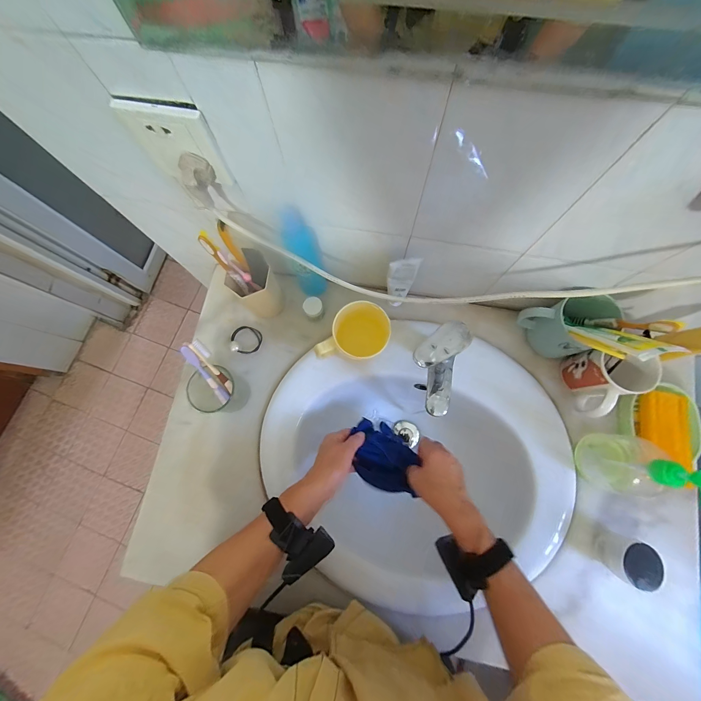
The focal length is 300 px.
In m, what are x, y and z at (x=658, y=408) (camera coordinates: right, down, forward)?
(0.484, 0.090, 0.476)

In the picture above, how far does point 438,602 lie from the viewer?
1.469 ft

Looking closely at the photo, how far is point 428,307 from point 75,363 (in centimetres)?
161.9

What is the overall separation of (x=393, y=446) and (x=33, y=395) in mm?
1684

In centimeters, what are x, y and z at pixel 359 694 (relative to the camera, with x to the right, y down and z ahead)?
(0.7, 29.2, 25.7)

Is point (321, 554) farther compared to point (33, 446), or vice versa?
point (33, 446)

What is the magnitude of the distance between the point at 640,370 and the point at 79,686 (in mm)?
694

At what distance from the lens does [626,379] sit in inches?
18.01

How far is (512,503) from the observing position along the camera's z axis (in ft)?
1.64

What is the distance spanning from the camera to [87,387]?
1.36 m

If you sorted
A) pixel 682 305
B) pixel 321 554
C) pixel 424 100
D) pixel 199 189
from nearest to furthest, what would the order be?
pixel 424 100, pixel 199 189, pixel 321 554, pixel 682 305

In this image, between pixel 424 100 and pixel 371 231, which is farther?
pixel 371 231

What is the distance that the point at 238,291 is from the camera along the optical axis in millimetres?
501

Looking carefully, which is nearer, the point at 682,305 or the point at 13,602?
the point at 682,305

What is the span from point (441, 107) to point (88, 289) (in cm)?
149.0

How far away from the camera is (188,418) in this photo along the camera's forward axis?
1.695 ft

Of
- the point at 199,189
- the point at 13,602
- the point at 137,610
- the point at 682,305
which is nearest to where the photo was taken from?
the point at 137,610

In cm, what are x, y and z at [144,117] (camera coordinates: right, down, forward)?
(-19.7, -22.3, 29.0)

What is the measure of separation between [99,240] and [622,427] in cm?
170.6

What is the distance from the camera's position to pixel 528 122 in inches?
9.63

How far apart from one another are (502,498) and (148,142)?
693 millimetres

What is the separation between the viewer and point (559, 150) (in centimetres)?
26.3

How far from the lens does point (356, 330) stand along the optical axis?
51.5 centimetres
